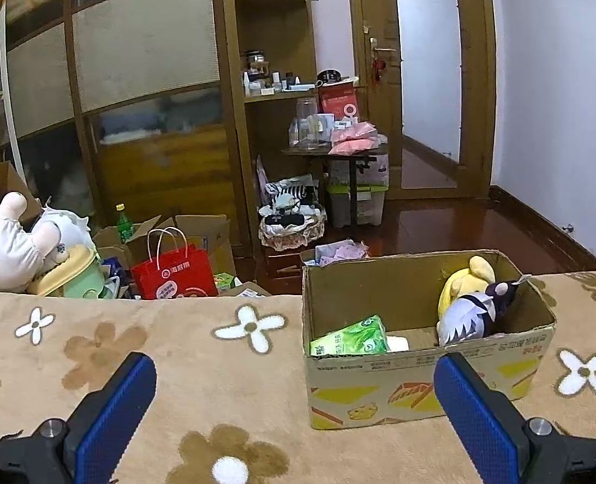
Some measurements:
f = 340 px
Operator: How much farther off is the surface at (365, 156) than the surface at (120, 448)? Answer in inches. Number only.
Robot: 47.4
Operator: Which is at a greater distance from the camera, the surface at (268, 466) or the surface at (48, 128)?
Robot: surface at (48, 128)
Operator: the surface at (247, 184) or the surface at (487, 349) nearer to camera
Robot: surface at (487, 349)
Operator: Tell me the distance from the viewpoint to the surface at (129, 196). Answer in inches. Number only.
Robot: 56.3
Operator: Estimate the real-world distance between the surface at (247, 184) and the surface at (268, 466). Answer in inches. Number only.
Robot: 46.6
